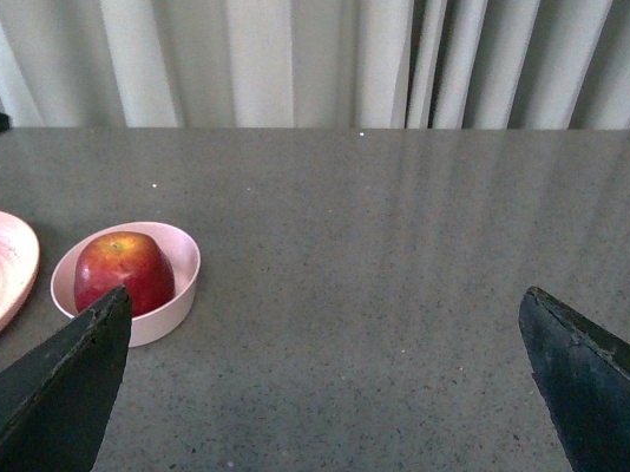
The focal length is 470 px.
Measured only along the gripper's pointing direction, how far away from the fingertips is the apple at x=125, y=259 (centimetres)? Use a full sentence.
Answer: Looking down the gripper's axis, the fingertips are behind the apple at x=125, y=259 by 21.0 cm.
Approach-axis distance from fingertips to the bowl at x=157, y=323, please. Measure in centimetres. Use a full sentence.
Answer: Counting only the direction the gripper points, the bowl at x=157, y=323 is ahead of the jaw tips by 18.9 cm.
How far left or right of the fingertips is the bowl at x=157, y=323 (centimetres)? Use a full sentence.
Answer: Measured sideways from the fingers, the position of the bowl at x=157, y=323 is 11.0 cm left.
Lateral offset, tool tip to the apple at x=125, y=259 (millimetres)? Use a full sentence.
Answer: I need to move sideways to line up with the apple at x=125, y=259, and the move is 132 mm left.
